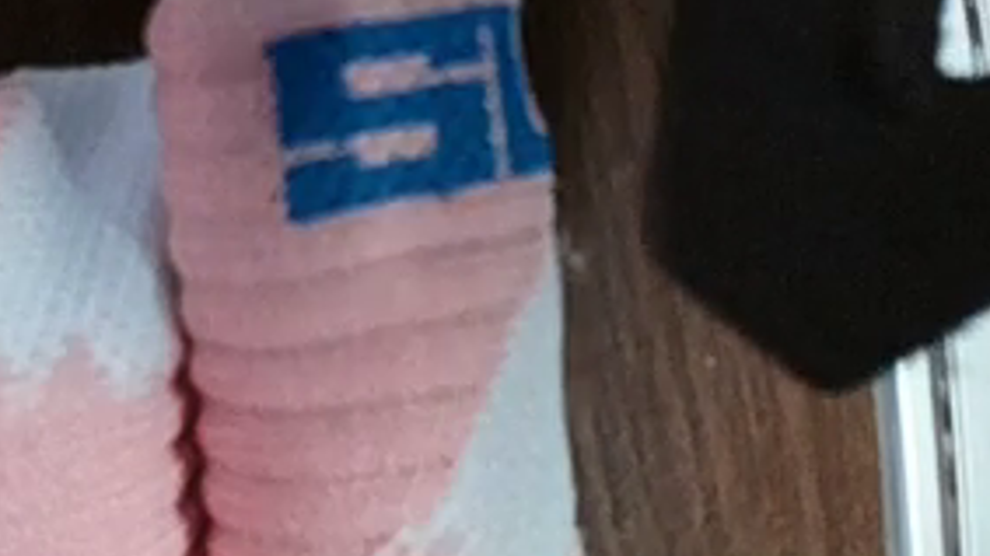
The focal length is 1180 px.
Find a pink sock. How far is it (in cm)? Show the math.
Position in the image: (348, 120)
Edge pixels: (205, 459), (560, 422)
Apparent size = √((560 - 205)² + (459 - 422)²) = 357 px
True size ≈ 2.5 cm
Distance from the camera = focal length · true size / apparent size = 1180 · 2.5 / 357 = 8.3 cm
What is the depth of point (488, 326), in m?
0.08
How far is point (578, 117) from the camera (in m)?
0.13
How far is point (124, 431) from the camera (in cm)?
7.7
